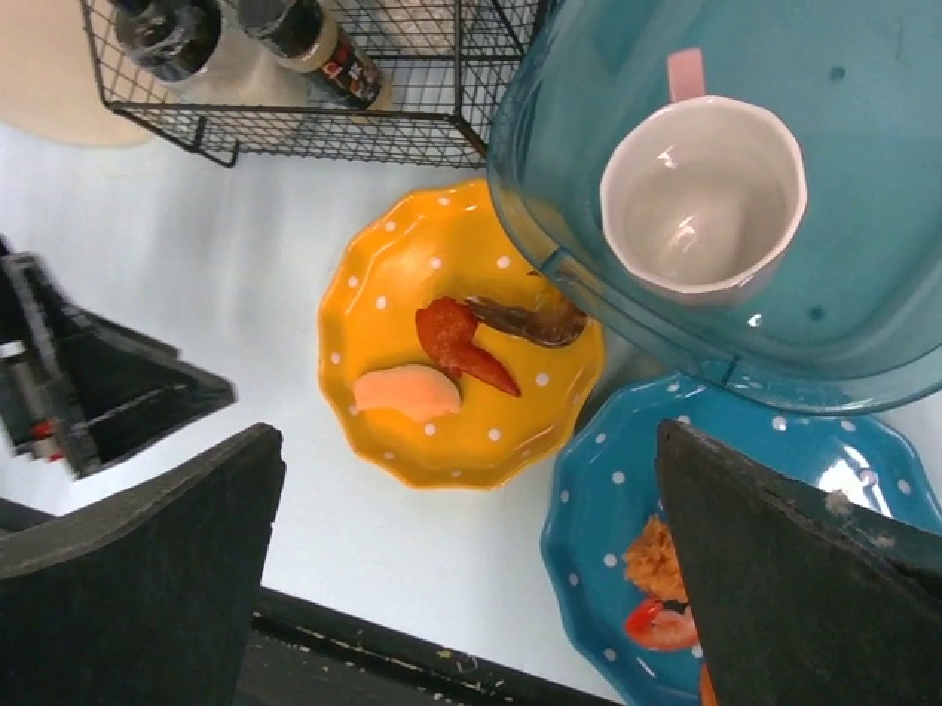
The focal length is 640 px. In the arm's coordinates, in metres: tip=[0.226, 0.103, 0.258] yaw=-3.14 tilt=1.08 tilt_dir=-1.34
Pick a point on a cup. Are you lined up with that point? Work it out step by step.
Cup: at (703, 182)
Going straight down, the gripper lands at: (630, 446)
Gap right in the picture ≈ 0.048 m
Gap up in the picture ≈ 0.134 m
Picture right, in the arm's axes = (cos(yaw), sin(yaw)) = (cos(-3.14), sin(-3.14)) = (-1.000, -0.002)
Picture up, in the arm's axes = (-sin(yaw), cos(yaw)) = (0.002, -1.000)
Move = gap right * picture right + gap up * picture up = 0.048 * (-1.000, -0.002) + 0.134 * (0.002, -1.000) = (-0.048, -0.134) m
Target = tip + move = (0.226, 0.103) + (-0.048, -0.134) = (0.178, -0.031) m
Length of the move = sqrt((-0.048)^2 + (-0.134)^2) = 0.142 m
Lined up (within 0.02 m)? 0.142 >= 0.02, so no
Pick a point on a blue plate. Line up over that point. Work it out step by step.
Blue plate: at (843, 454)
Going straight down, the gripper lands at: (630, 446)
Gap right in the picture ≈ 0.106 m
Gap up in the picture ≈ -0.004 m
Picture right, in the arm's axes = (cos(yaw), sin(yaw)) = (cos(-3.14), sin(-3.14)) = (-1.000, -0.002)
Picture up, in the arm's axes = (-sin(yaw), cos(yaw)) = (0.002, -1.000)
Move = gap right * picture right + gap up * picture up = 0.106 * (-1.000, -0.002) + (-0.004) * (0.002, -1.000) = (-0.106, 0.004) m
Target = tip + move = (0.226, 0.103) + (-0.106, 0.004) = (0.120, 0.107) m
Length of the move = sqrt((-0.106)^2 + 0.004^2) = 0.106 m
Already lined up (within 0.02 m)? 0.106 >= 0.02, so no
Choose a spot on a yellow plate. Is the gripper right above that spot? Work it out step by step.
Yellow plate: at (436, 251)
Going straight down, the gripper lands at: (630, 446)
Gap right in the picture ≈ -0.122 m
Gap up in the picture ≈ 0.128 m
Picture right, in the arm's axes = (cos(yaw), sin(yaw)) = (cos(-3.14), sin(-3.14)) = (-1.000, -0.002)
Picture up, in the arm's axes = (-sin(yaw), cos(yaw)) = (0.002, -1.000)
Move = gap right * picture right + gap up * picture up = -0.122 * (-1.000, -0.002) + 0.128 * (0.002, -1.000) = (0.122, -0.128) m
Target = tip + move = (0.226, 0.103) + (0.122, -0.128) = (0.348, -0.025) m
Length of the move = sqrt(0.122^2 + (-0.128)^2) = 0.177 m
Lined up (within 0.02 m)? 0.177 >= 0.02, so no
